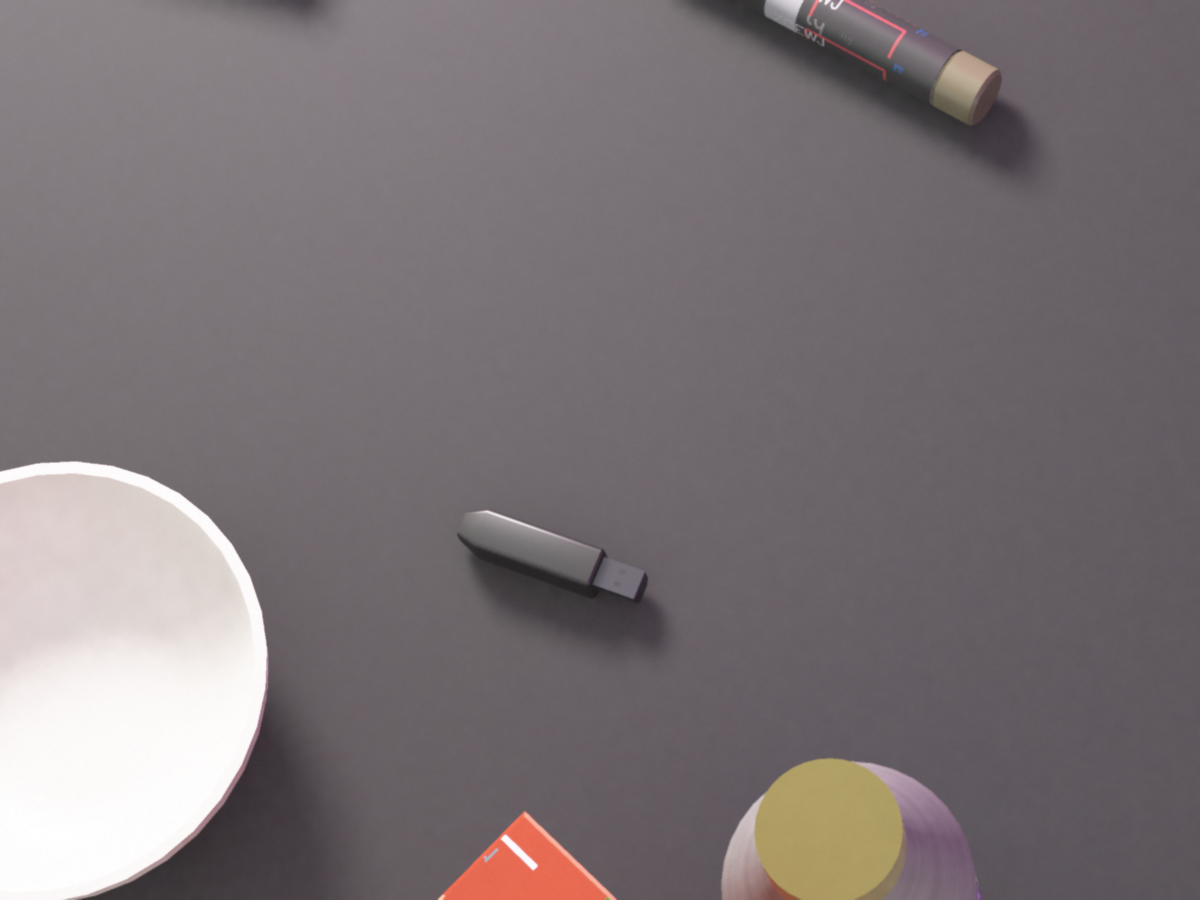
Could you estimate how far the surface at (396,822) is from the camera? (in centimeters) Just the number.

84.7

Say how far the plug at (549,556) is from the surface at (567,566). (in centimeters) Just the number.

0.6

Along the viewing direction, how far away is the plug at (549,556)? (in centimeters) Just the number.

85.3

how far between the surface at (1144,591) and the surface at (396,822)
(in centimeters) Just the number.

20.0

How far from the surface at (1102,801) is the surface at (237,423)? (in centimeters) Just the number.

25.3

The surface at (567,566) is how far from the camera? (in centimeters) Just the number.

85.1

